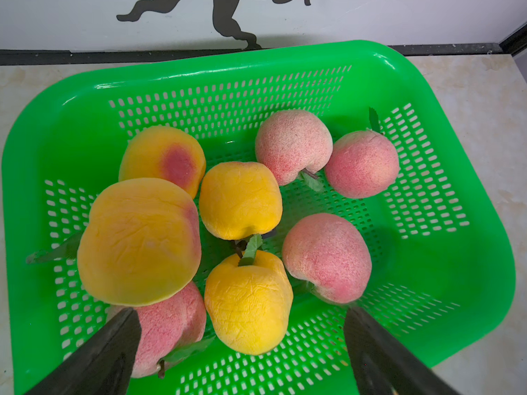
[request] Which side, right or left, should the arm veer to deliberately nudge the pink peach at 169,326?
Options: left | right
[reply] left
[request] One statement says the big yellow peach at 139,242 is right of the image centre; another says it is left. Which should be rejected, the second or the first?
Options: the second | the first
[reply] the first
[request] If the goal is to get the pink peach at 169,326 farther from the photo's vertical midline, should I tap its left or right side?
Options: right | left
[reply] right
